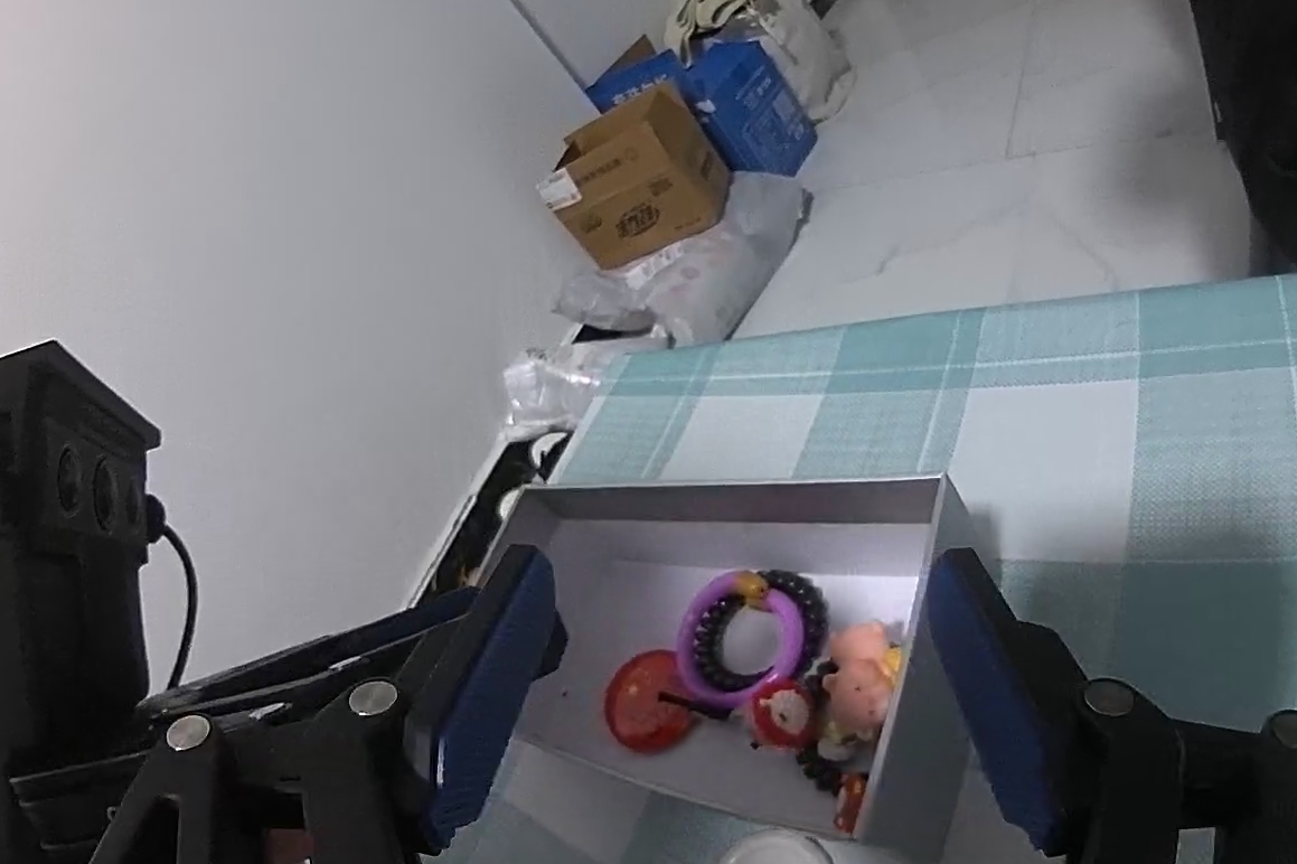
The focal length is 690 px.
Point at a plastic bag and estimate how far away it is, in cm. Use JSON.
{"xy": [691, 290], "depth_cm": 110.3}
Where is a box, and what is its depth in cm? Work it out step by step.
Pixel: (635, 184)
Edge pixels: (566, 226), (705, 139)
Size in pixels = √((705 − 566)² + (226 − 139)²) = 164 px
Actual size ≈ 29.2 cm
Distance from the camera = focal length × actual size / size in pixels = 690 × 29.2 / 164 = 122.9 cm
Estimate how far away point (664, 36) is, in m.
1.500
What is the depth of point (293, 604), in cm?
86.4
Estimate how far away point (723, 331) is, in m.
1.132
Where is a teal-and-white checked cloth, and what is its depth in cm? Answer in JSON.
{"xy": [1250, 497], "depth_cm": 17.3}
